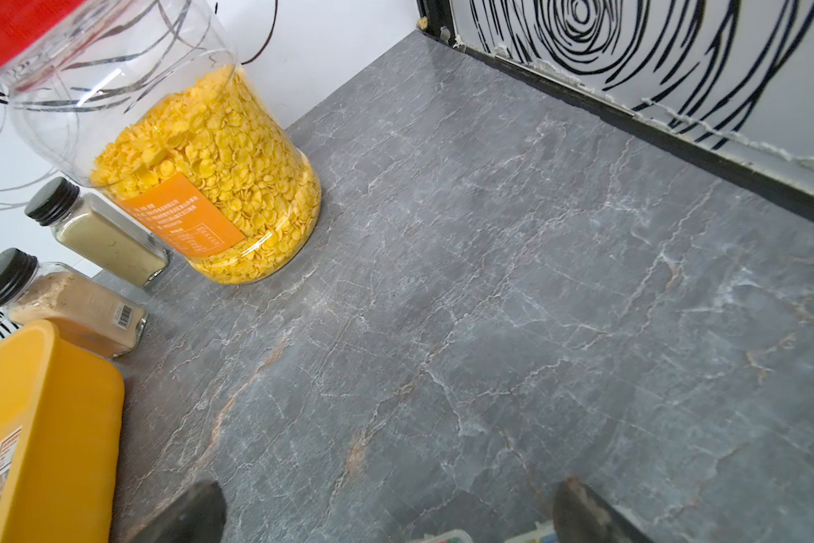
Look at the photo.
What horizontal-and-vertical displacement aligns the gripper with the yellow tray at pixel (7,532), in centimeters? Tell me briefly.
About 19.1 centimeters to the left and 8.5 centimeters down.
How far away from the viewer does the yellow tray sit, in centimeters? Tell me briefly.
Estimated at 17.0 centimeters.
